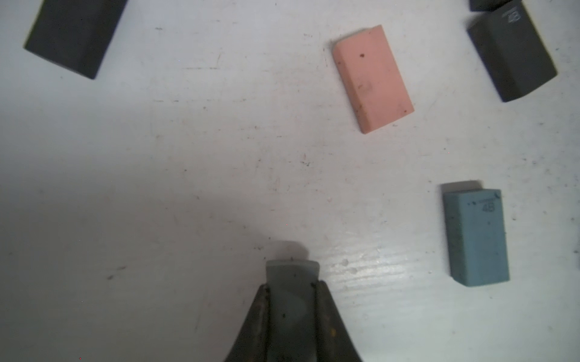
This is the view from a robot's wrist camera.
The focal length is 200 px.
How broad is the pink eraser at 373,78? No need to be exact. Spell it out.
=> Three centimetres.
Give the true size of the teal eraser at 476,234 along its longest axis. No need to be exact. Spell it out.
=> Four centimetres.
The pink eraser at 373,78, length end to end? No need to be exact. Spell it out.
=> Four centimetres.
